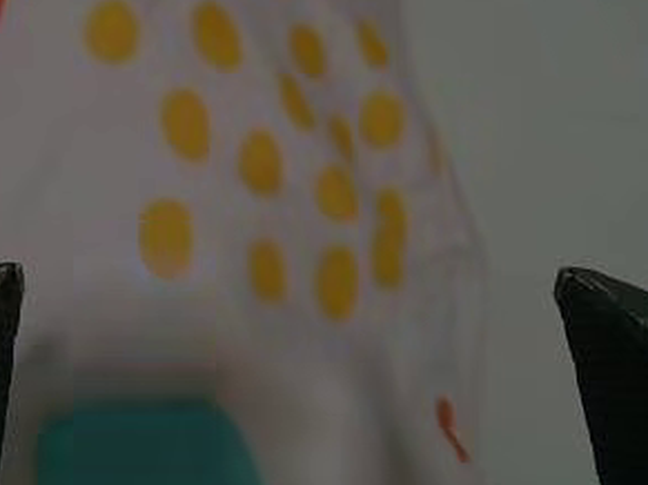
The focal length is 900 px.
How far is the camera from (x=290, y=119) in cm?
22.0

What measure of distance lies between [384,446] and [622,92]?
0.205 meters

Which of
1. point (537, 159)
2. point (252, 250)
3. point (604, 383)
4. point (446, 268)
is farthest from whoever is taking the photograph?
point (537, 159)

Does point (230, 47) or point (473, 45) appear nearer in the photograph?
point (230, 47)

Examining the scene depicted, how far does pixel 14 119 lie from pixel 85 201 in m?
0.024

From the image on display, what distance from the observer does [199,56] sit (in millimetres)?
208

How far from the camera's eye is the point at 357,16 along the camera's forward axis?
25.5cm

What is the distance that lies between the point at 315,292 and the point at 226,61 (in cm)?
5.9

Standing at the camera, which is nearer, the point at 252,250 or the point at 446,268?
the point at 252,250

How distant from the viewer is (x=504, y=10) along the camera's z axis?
0.372 metres

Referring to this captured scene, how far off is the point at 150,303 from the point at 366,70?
10.1 cm

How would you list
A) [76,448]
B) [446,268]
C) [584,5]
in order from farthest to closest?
[584,5] → [446,268] → [76,448]

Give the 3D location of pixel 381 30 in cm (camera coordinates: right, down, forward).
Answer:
(1.7, -6.3, 26.6)

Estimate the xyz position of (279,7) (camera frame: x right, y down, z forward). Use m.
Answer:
(-0.012, -0.061, 0.231)

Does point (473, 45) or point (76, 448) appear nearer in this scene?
point (76, 448)

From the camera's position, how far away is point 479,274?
0.282 meters

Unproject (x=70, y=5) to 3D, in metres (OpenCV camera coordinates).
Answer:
(-0.057, -0.054, 0.194)

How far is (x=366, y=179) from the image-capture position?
0.241 metres

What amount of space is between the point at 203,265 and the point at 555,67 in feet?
0.713

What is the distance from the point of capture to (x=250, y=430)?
7.64 inches

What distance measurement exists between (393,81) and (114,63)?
0.299 feet

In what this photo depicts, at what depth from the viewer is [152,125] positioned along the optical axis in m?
0.197

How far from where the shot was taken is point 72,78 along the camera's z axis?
0.191 meters
